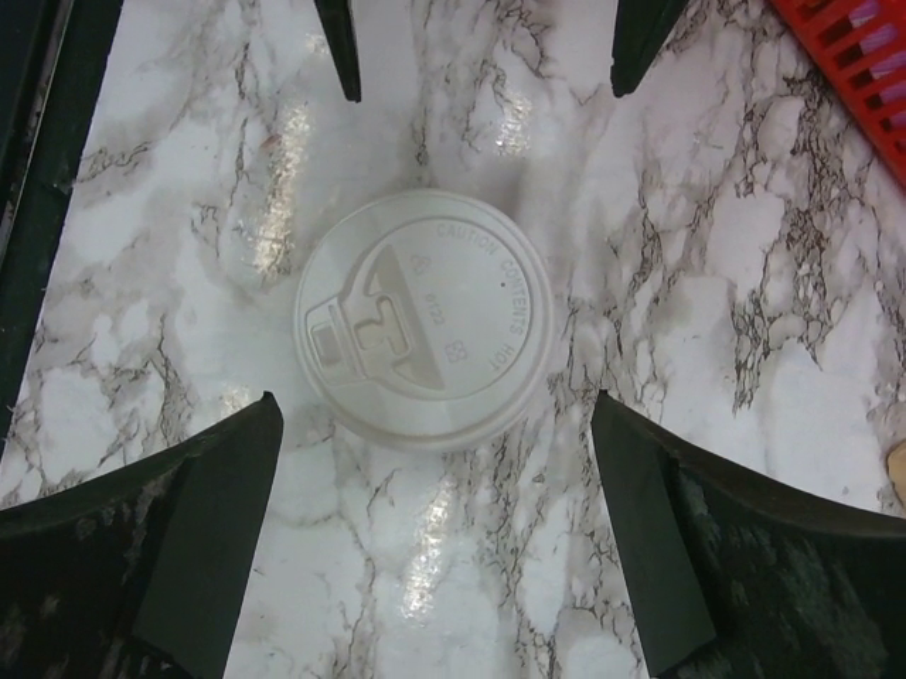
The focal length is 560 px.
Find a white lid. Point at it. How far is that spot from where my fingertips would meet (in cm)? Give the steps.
Where the fingertips would meet: pixel (434, 415), depth ≈ 14.9 cm
White lid: pixel (425, 318), depth ≈ 17.8 cm
Forward = object depth - fingertip depth = 17.8 - 14.9 = 2.9 cm
Right of the fingertips ≈ -0.4 cm
Down from the fingertips ≈ -2.7 cm
Total distance = √(forward² + right² + down²) = √(2.9² + (-0.4)² + (-2.7)²) = 4.0 cm
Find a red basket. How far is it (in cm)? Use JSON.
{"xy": [848, 57], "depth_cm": 29.2}
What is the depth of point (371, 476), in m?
0.297
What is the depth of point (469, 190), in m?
0.303
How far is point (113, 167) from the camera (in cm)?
28.8
